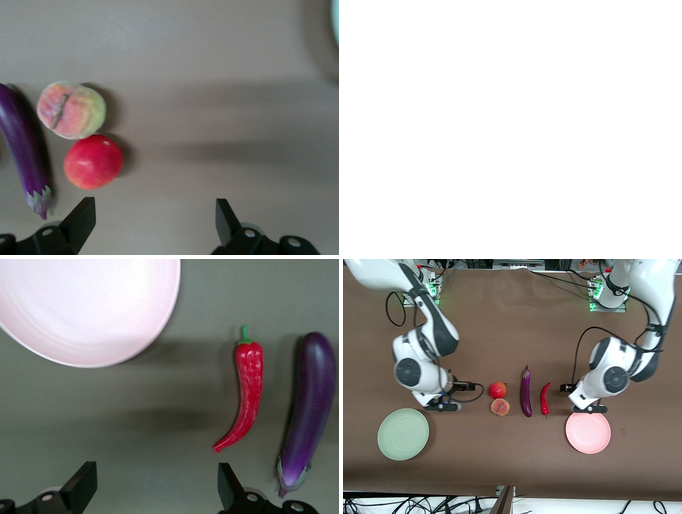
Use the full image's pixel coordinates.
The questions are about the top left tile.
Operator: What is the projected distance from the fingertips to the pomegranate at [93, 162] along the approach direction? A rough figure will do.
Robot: 11 centimetres
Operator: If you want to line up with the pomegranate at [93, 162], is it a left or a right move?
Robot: left
